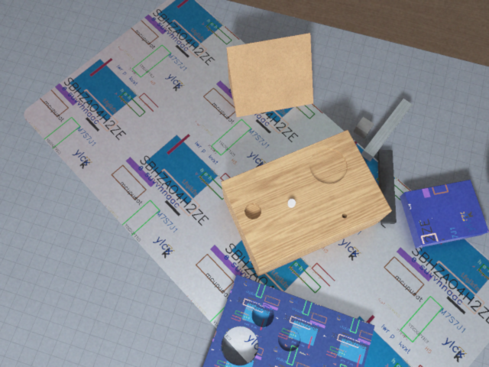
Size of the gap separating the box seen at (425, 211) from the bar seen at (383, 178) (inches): 0.3
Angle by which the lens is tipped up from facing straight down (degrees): 18
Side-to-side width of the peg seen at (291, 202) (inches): 0.3
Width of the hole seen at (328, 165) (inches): 1.8
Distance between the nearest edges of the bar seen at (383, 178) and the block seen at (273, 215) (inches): 0.2
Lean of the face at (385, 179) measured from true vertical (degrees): 90
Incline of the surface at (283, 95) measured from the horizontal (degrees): 52
